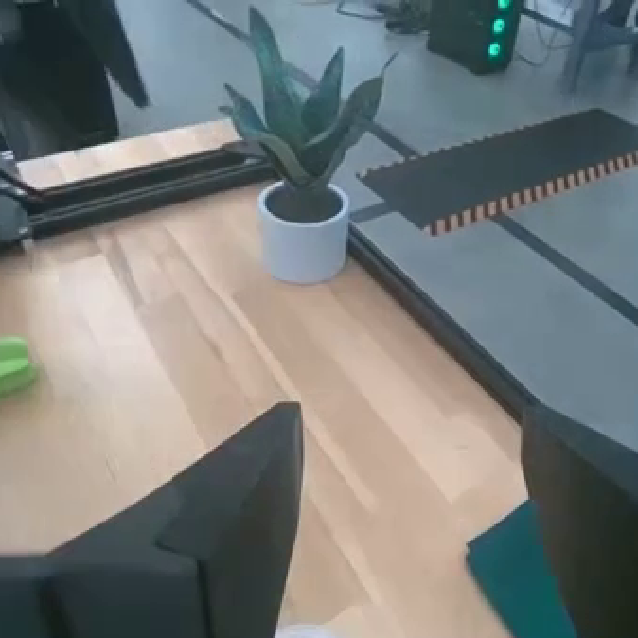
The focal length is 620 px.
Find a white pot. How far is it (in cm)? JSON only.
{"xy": [300, 245], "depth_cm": 63.4}
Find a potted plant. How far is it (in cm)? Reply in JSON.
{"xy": [309, 129], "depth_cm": 57.6}
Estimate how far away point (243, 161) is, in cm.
82.3
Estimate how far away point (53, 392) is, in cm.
53.9
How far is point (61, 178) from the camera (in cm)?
78.6
